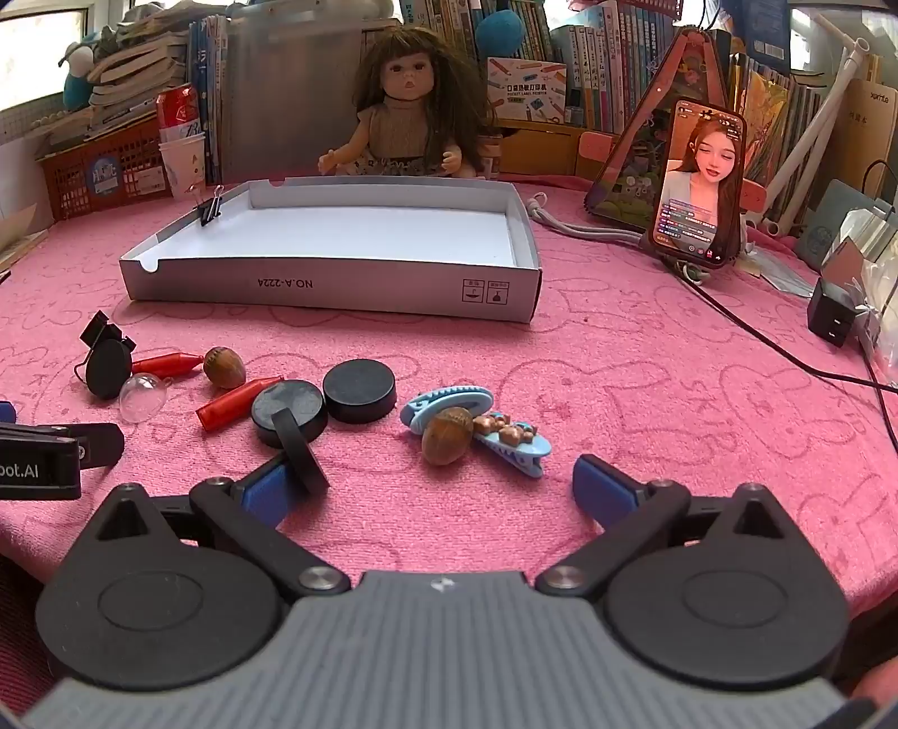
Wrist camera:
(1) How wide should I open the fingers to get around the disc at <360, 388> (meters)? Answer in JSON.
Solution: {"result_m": 0.032}
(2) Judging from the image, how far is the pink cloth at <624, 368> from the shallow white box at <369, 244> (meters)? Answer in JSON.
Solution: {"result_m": 0.230}
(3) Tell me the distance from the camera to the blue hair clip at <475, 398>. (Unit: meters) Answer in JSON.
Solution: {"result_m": 0.178}
